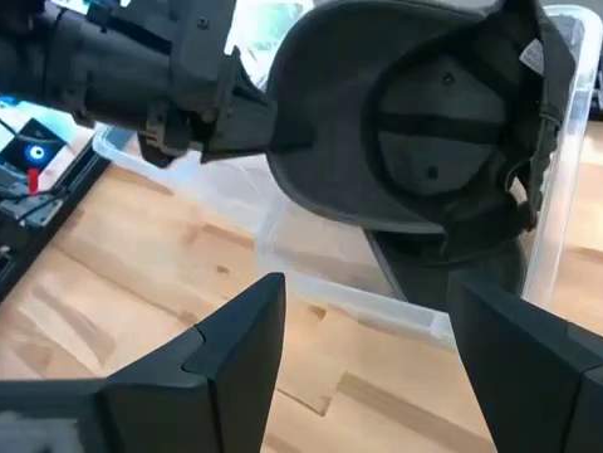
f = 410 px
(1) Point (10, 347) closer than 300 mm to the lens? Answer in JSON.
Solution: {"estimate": false}
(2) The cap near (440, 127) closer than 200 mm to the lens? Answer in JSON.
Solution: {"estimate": false}
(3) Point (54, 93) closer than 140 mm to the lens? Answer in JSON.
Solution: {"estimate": false}
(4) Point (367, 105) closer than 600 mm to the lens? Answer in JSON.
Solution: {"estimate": true}
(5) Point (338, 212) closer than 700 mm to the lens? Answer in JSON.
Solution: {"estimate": true}
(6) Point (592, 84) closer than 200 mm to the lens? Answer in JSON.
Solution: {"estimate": false}
